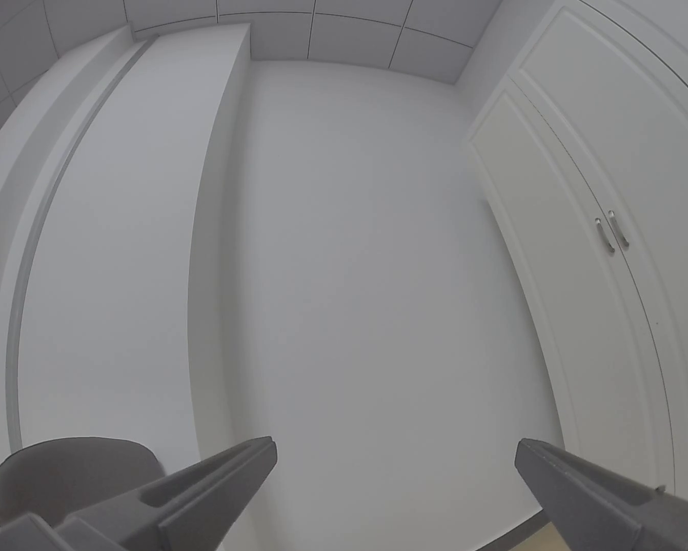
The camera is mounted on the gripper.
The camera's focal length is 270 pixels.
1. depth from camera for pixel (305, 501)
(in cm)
The depth is 64.5 cm.
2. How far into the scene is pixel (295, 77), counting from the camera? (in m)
I'd say 1.553 m.
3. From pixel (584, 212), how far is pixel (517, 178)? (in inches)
Just about 12.2 in.
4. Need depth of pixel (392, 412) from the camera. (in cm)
About 79.8 cm from the camera.
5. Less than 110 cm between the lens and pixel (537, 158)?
Yes.
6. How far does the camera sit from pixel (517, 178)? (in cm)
Roughly 82.2 cm.
